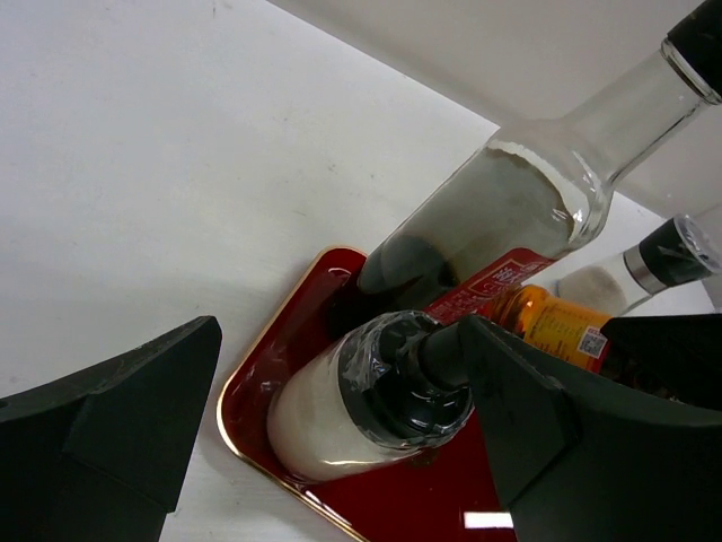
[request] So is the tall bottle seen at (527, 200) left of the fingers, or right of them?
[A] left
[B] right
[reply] [B]
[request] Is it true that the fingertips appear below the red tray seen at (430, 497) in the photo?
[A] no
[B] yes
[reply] [A]
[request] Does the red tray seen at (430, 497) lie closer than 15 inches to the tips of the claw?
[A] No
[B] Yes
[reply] [B]
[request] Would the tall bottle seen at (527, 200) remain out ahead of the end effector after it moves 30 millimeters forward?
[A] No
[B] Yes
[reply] [B]
